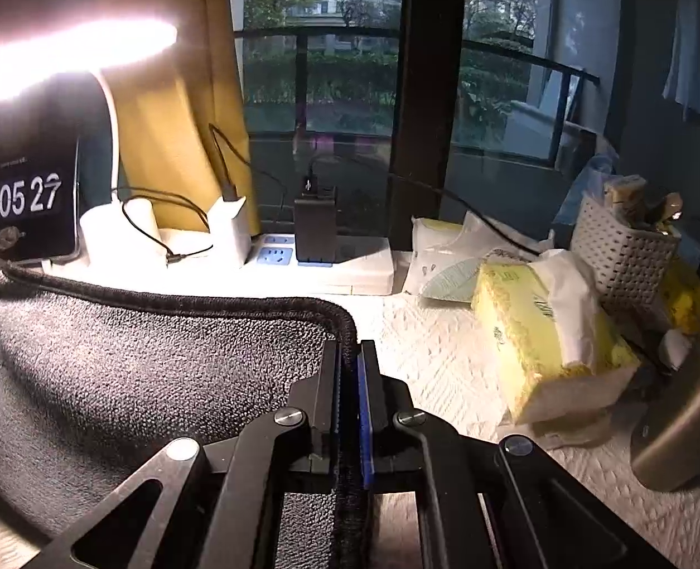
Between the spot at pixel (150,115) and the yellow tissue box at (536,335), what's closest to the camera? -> Closer: the yellow tissue box at (536,335)
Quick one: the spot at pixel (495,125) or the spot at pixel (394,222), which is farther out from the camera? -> The more distant is the spot at pixel (495,125).
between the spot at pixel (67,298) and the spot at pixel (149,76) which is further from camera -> The spot at pixel (149,76) sits farther back.
